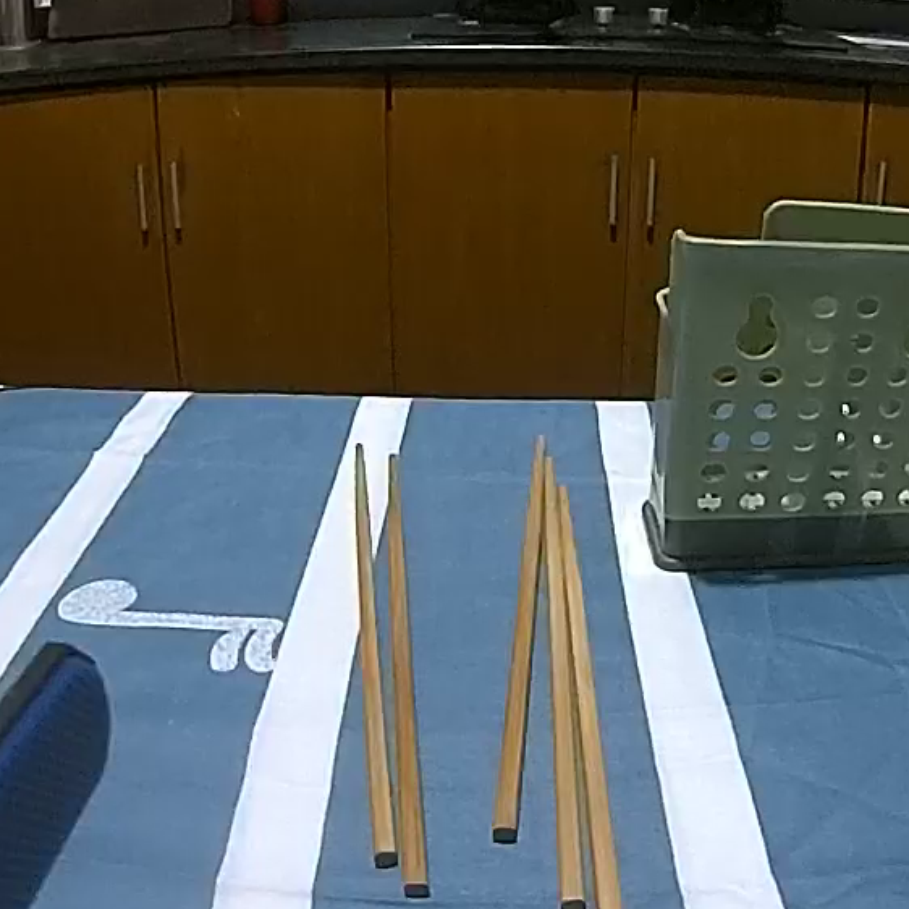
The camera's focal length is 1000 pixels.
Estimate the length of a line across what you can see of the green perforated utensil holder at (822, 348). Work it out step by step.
Actual size ≈ 15.7 cm
Edge pixels: (814, 565), (834, 202)
Apparent size = √((834 - 814)² + (565 - 202)²) = 364 px
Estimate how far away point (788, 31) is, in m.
1.741
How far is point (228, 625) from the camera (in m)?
0.364
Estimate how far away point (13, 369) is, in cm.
164.4
